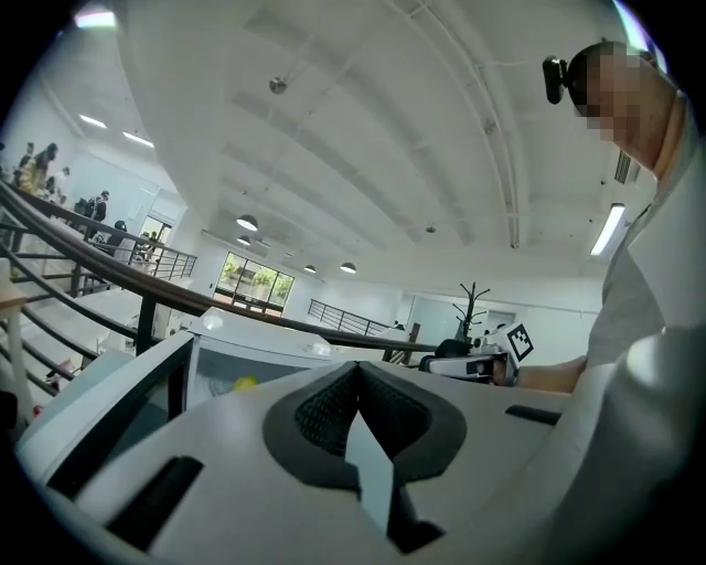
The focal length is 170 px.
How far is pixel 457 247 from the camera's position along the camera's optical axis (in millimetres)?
4182

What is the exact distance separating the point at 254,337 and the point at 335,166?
11.479ft

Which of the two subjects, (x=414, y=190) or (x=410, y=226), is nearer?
(x=414, y=190)

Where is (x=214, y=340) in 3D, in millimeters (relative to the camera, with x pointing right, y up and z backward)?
(-295, -125, -279)

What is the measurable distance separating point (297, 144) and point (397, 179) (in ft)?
6.746

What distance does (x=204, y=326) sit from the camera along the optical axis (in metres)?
0.304

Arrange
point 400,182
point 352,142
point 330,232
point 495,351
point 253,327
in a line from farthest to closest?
point 330,232 > point 400,182 > point 352,142 > point 253,327 > point 495,351

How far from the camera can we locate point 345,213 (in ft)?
14.708

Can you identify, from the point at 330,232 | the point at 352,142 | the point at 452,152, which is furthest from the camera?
the point at 330,232

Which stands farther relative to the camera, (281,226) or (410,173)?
(281,226)

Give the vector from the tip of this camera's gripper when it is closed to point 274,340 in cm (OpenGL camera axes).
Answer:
(-23.3, -11.2, -31.3)

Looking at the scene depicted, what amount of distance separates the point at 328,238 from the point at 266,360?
578.3 cm

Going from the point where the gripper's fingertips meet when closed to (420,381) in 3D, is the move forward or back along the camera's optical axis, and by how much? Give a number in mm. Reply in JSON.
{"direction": "back", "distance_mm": 29}

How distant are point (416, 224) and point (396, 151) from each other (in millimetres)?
2090

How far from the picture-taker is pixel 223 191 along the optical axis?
3968 millimetres

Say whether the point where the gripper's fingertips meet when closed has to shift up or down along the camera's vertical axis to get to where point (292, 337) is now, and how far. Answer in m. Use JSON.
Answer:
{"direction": "down", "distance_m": 0.136}

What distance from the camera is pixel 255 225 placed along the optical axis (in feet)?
10.907

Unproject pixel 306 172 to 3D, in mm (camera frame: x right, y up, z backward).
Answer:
(-1103, 2461, -3307)

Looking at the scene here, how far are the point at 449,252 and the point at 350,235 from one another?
3.128 metres

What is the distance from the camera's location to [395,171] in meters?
2.688

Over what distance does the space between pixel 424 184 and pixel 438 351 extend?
2.931 metres

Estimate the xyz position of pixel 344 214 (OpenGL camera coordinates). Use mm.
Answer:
(-286, 1885, -4518)

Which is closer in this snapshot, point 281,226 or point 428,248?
point 428,248

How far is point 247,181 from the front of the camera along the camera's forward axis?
3.643m

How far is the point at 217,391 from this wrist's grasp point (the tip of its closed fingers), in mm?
523

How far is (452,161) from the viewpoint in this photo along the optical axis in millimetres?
2022

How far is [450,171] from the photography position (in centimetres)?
221.5
